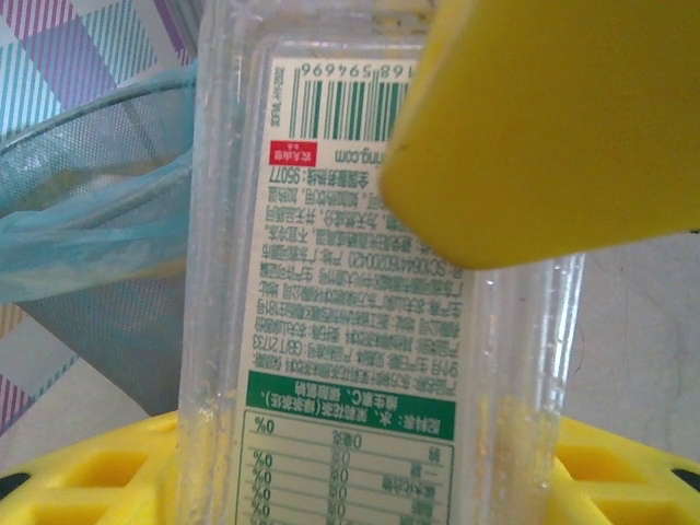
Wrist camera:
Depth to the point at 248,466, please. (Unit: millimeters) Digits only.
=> 64
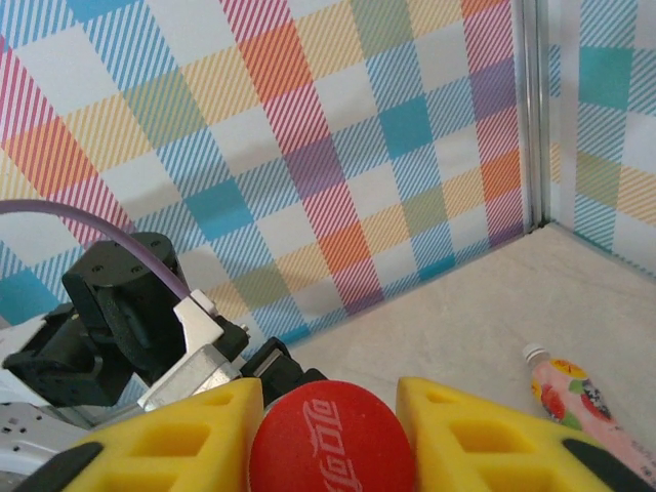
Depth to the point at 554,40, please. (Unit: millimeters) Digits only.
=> 650
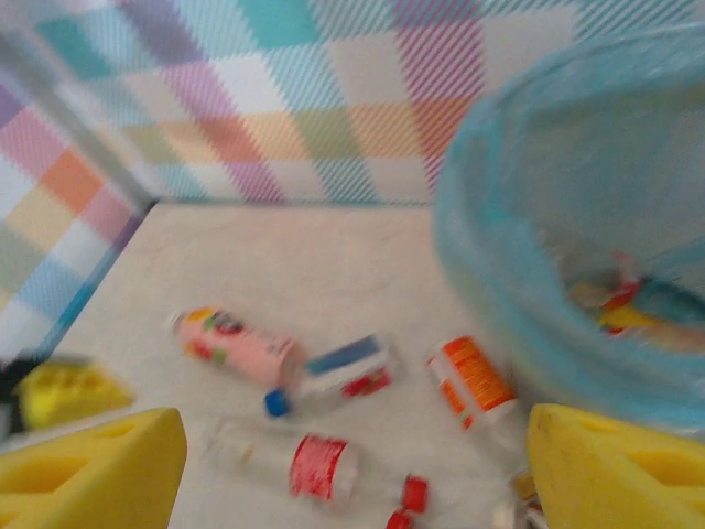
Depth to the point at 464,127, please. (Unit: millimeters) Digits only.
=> 286
